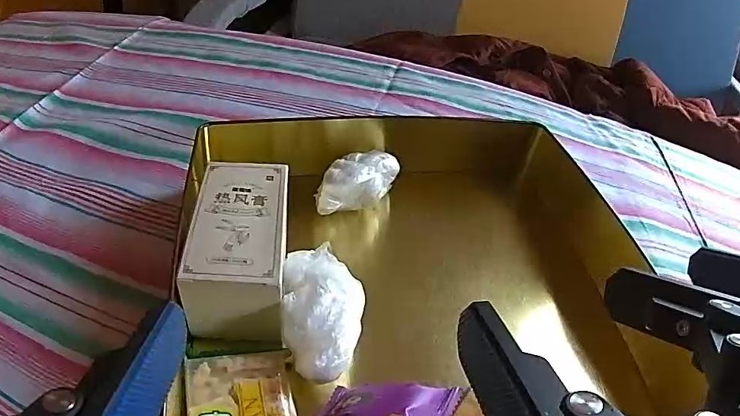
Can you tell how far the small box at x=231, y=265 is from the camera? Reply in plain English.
22.3 cm or so.
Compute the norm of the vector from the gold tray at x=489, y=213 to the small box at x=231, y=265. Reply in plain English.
~21.3 cm
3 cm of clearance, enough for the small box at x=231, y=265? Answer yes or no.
no
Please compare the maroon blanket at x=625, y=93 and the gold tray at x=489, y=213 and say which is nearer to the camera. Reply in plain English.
The gold tray is nearer the lens.
